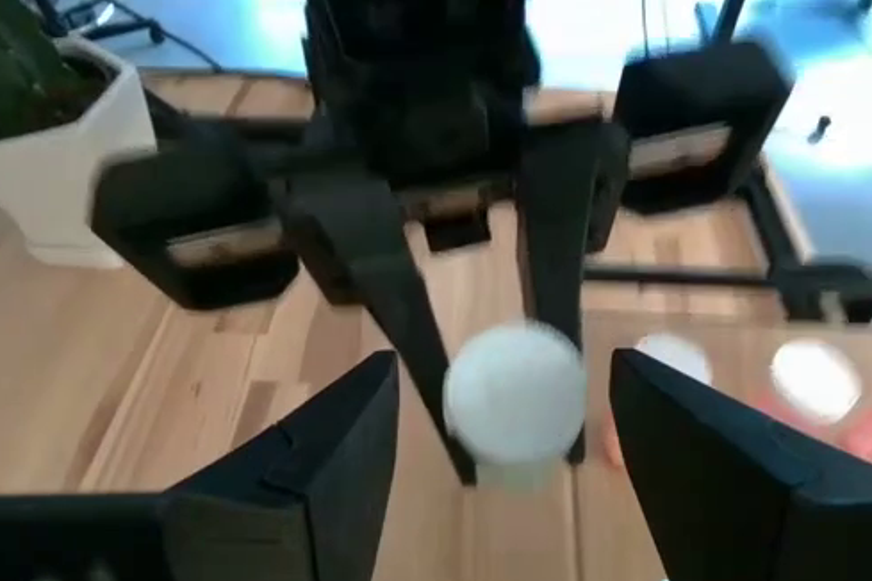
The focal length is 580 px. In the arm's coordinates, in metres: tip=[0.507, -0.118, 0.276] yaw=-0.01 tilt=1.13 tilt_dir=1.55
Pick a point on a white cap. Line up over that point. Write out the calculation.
White cap: pixel (516, 373)
Going straight down, the gripper lands at: (513, 372)
Offset right in the picture ~ 0.000 m
Offset up in the picture ~ 0.000 m
Picture right, in the arm's axes = (cos(yaw), sin(yaw)) = (cos(-0.01), sin(-0.01)) = (1.000, -0.010)
Picture up, in the arm's axes = (-sin(yaw), cos(yaw)) = (0.010, 1.000)
Move = offset right * picture right + offset up * picture up = 0.000 * (1.000, -0.010) + 0.000 * (0.010, 1.000) = (0.000, 0.000) m
Target = tip + move = (0.507, -0.118) + (0.000, 0.000) = (0.507, -0.118) m
Distance to move = sqrt(0.000**2 + 0.000**2) = 0.000 m
Lined up to begin with (within 0.02 m)? 0.000 < 0.02, so yes
